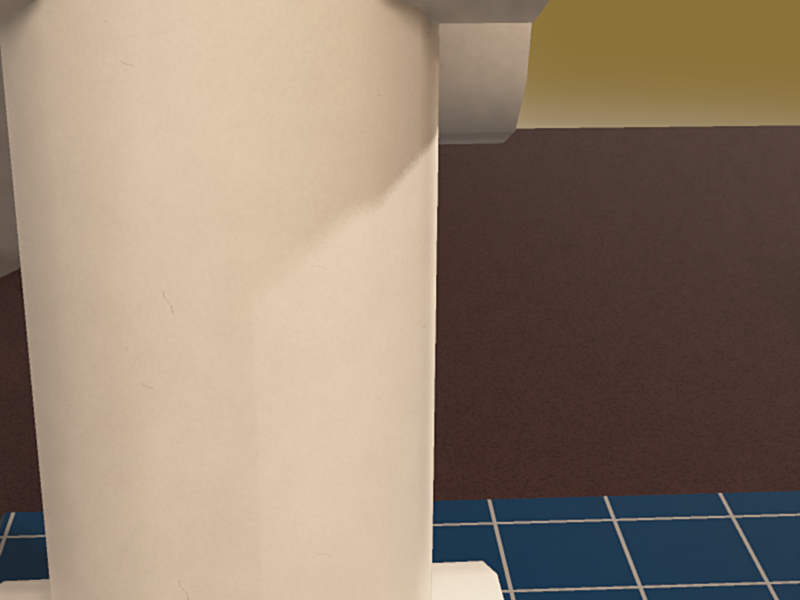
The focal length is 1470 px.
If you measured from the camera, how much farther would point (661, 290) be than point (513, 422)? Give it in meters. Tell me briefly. 0.63 m more distance.
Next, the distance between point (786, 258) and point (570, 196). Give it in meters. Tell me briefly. About 0.68 m, straight-line.
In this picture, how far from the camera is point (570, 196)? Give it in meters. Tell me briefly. Roughly 4.05 m from the viewpoint.
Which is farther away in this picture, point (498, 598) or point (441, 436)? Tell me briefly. Point (441, 436), I'd say.
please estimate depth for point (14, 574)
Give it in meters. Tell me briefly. Maybe 0.57 m.
